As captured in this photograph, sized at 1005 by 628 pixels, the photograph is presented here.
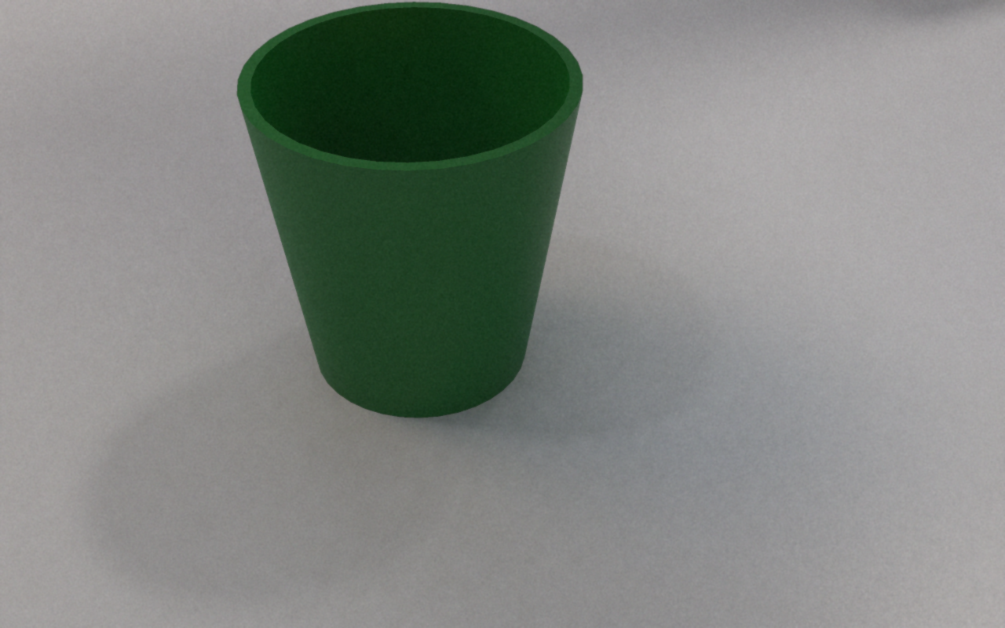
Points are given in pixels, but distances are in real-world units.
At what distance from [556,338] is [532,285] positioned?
0.123ft

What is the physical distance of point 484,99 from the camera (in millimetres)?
342

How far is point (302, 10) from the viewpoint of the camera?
50.8 centimetres

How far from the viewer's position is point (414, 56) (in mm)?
341

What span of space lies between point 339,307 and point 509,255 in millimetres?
41

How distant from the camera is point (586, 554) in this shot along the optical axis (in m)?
0.300

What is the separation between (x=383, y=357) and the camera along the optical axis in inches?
12.56

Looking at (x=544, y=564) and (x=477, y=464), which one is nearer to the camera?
(x=544, y=564)

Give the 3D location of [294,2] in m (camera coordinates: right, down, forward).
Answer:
(-0.078, -0.117, 0.513)

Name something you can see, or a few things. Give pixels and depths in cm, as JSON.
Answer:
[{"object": "cup", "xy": [420, 235], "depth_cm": 29.0}]

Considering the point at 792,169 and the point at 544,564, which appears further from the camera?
the point at 792,169

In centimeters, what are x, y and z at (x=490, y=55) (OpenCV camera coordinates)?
(-0.3, -6.3, 33.5)

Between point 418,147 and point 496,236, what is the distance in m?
0.064

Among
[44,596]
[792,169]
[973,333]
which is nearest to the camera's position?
[44,596]

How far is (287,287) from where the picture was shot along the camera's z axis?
1.230ft

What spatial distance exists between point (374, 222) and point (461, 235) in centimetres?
1.9

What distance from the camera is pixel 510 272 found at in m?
0.310

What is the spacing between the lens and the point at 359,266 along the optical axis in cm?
29.8
